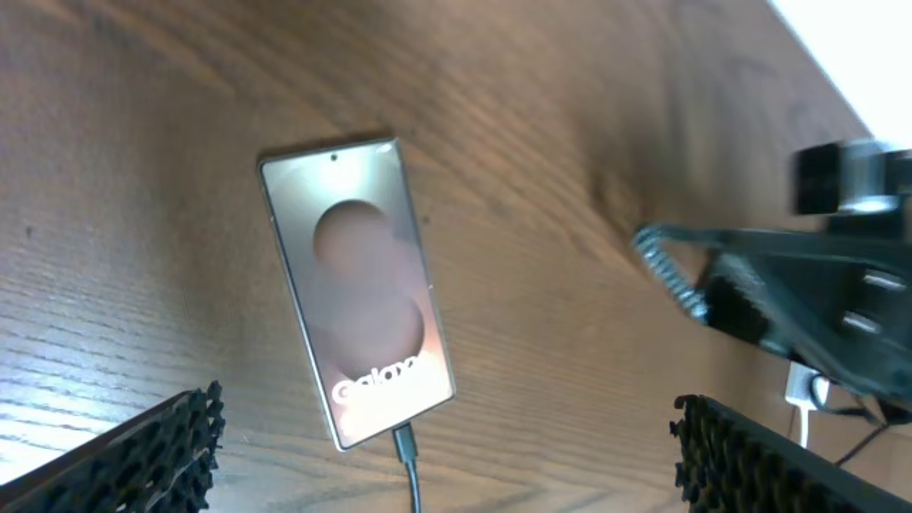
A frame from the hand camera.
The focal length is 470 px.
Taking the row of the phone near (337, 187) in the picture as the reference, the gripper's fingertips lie below it.
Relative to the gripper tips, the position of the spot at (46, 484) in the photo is lower.
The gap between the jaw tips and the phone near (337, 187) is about 17.7 cm.
